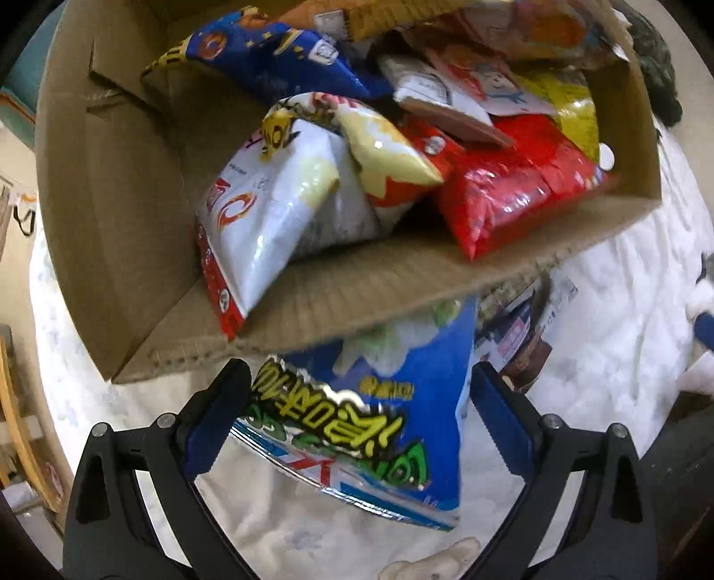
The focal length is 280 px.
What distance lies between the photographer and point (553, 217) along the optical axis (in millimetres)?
79

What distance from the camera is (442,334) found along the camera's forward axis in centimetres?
8.5

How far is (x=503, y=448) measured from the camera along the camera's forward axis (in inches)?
2.78

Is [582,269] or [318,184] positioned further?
[582,269]

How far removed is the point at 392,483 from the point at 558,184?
112 millimetres

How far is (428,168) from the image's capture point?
6.9 cm

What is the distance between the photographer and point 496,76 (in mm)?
96

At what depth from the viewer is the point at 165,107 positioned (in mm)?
103

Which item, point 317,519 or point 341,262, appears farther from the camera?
point 317,519

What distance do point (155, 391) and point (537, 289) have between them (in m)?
0.225

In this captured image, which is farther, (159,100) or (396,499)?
(159,100)

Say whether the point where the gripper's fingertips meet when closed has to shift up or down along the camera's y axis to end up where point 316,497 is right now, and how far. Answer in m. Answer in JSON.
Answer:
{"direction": "down", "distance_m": 0.079}

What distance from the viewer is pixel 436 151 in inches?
2.91

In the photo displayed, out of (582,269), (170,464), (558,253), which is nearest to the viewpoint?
(170,464)

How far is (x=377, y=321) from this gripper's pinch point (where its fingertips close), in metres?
0.079

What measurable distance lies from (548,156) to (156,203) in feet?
0.543

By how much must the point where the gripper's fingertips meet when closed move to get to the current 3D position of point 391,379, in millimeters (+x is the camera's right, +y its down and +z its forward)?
(10, -7, -51)

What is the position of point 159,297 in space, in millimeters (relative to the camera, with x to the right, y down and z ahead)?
(-78, 5, 86)

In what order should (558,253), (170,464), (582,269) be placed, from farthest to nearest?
1. (582,269)
2. (558,253)
3. (170,464)

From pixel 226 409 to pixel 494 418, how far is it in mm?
93

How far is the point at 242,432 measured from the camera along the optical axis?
0.089m

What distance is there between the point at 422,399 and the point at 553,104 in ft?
0.524

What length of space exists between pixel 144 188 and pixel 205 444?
0.349ft

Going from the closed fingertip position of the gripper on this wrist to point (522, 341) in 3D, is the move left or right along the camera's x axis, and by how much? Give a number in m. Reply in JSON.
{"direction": "right", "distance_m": 0.085}

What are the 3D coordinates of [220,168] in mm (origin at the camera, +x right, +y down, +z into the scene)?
(-71, -60, 119)

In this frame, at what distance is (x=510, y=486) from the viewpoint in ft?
0.402

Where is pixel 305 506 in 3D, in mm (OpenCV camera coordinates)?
(-29, 120, 112)
